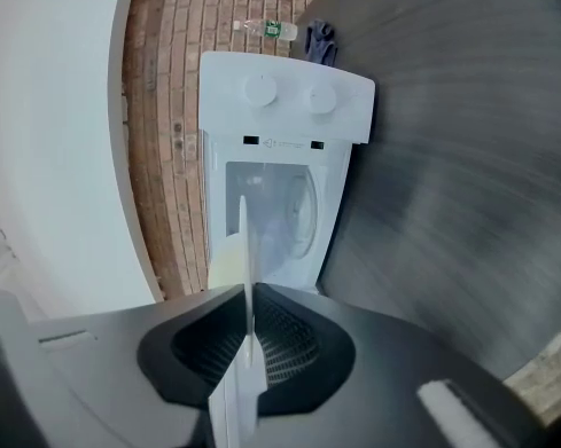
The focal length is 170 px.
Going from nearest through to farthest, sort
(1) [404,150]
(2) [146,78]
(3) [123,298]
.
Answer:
(1) [404,150]
(2) [146,78]
(3) [123,298]

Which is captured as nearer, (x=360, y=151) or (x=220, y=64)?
(x=220, y=64)

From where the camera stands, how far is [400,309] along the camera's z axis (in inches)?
8.29

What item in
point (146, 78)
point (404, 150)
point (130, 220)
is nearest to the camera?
point (404, 150)

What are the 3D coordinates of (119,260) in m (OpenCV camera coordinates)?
(-0.788, 0.212, 0.650)

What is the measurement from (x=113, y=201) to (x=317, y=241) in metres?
0.77

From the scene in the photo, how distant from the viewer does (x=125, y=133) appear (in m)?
0.48

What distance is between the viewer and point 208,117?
6.96 inches

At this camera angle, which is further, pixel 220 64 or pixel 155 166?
pixel 155 166

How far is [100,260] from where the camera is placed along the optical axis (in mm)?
622

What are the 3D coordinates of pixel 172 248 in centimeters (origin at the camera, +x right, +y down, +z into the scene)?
(-57.7, 14.4, 83.2)

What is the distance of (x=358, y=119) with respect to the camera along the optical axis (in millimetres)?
213

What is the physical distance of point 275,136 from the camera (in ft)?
0.75

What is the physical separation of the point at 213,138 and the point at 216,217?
124 millimetres

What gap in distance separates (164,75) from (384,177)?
0.80 m

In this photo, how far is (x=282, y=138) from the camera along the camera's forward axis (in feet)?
0.76

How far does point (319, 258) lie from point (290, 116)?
0.29 metres

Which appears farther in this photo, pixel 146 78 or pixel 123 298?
pixel 123 298

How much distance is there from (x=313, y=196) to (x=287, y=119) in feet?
0.58

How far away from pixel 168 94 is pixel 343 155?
27.12 inches

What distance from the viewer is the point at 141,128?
50.6 cm

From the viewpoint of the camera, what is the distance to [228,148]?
22.1cm

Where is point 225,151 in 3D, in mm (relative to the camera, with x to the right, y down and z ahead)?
(-77, -102, 222)
